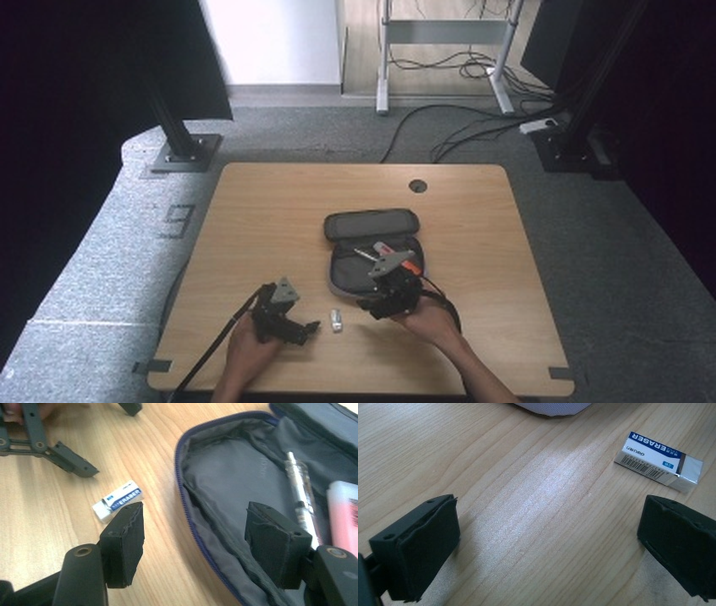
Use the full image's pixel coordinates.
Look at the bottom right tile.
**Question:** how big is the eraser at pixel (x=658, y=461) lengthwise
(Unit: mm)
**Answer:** That's around 43mm.

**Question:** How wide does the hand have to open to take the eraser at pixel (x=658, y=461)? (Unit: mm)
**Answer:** Looks like 20mm.

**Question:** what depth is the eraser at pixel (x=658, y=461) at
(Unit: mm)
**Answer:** Roughly 101mm.

